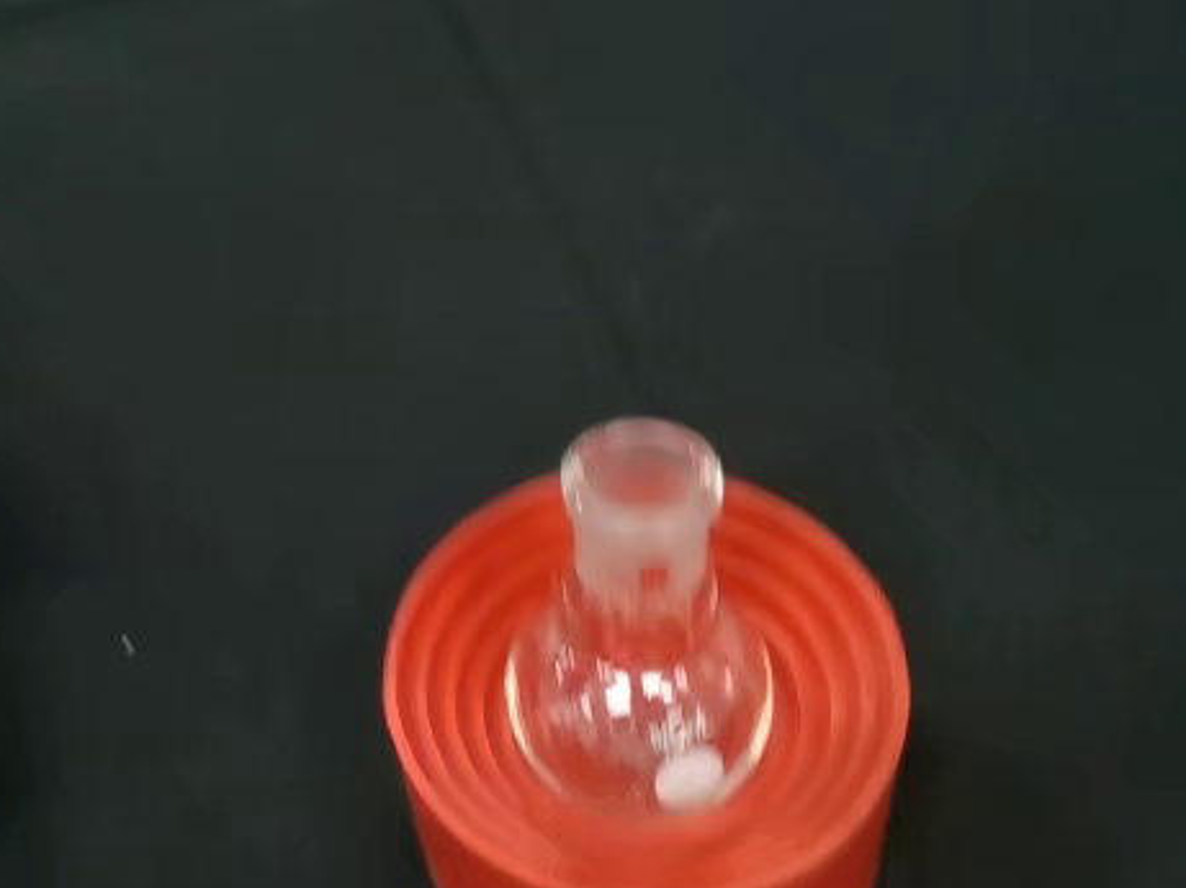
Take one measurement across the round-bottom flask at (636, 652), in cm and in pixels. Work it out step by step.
Real size ≈ 7.1 cm
Endpoints: (636, 420), (636, 806)
Apparent size = 806 − 420 = 386 px
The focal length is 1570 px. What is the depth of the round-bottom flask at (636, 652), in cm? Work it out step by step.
Distance = focal length × real size ÷ apparent size = 1570 × 7.1 ÷ 386 = 28.9 cm
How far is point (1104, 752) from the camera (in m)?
0.32
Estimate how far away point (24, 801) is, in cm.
34.2
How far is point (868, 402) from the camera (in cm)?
39.2
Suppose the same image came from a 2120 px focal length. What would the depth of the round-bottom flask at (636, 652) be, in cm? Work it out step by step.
Distance = focal length × real size ÷ apparent size = 2120 × 7.1 ÷ 386 = 39.0 cm
